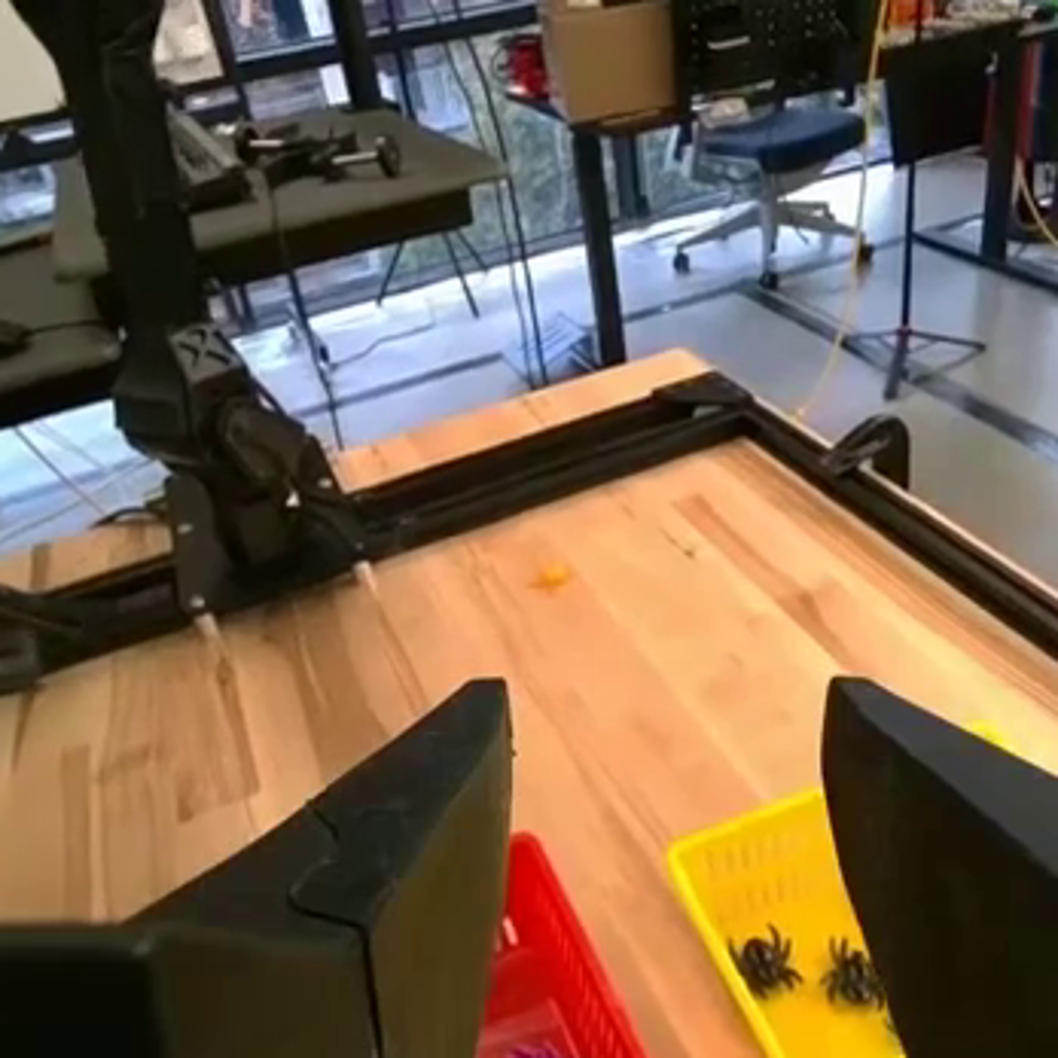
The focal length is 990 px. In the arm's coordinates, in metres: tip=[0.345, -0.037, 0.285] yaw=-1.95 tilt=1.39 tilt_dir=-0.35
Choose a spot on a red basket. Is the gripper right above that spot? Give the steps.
Red basket: pixel (547, 974)
Where the gripper would land: below the image
Offset right in the image ~ -0.070 m
Offset up in the image ~ 0.169 m
Image right, in the arm's axes = (cos(yaw), sin(yaw)) = (cos(-1.95), sin(-1.95)) = (-0.370, -0.929)
Image up, in the arm's axes = (-sin(yaw), cos(yaw)) = (0.929, -0.370)
Move = offset right * image right + offset up * image up = -0.070 * (-0.370, -0.929) + 0.169 * (0.929, -0.370) = (0.183, 0.003) m
New position = tip + move = (0.345, -0.037) + (0.183, 0.003) = (0.528, -0.034) m
Length of the move = sqrt(0.183**2 + 0.003**2) = 0.183 m
Lined up (within 0.02 m)? 0.183 >= 0.02, so no
